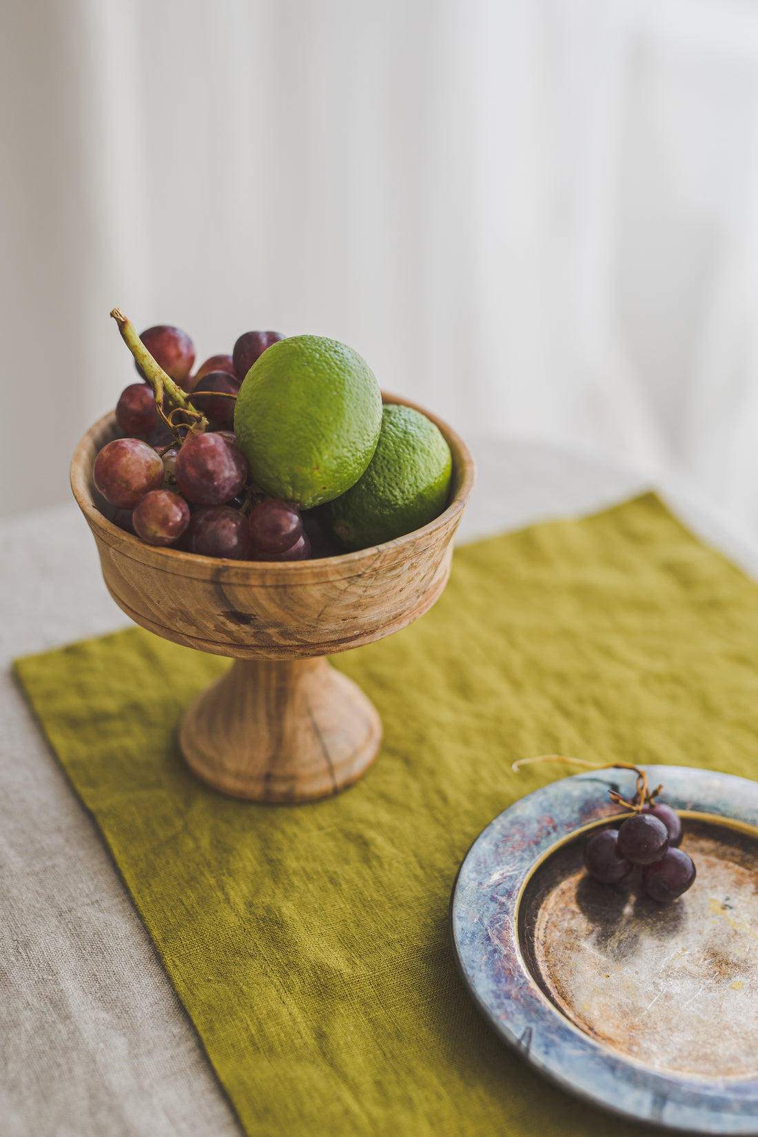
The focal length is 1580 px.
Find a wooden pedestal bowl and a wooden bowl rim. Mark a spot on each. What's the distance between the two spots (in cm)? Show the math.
Wooden pedestal bowl: at (276, 638), depth ≈ 60.7 cm
Wooden bowl rim: at (271, 565), depth ≈ 57.9 cm
Gap in the image plane ≈ 2.8 cm
Depth gap = 60.7 - 57.9 = 2.8 cm
Total distance = √(gap in the image plane² + depth gap²) = √(2.8² + 2.8²) = 4.0 cm
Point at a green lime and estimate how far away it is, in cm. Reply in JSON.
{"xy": [307, 420], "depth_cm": 59.6}
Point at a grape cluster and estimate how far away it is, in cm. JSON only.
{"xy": [194, 461], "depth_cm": 58.8}
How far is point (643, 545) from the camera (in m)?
0.885
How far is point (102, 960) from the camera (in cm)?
61.4
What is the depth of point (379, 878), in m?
0.646
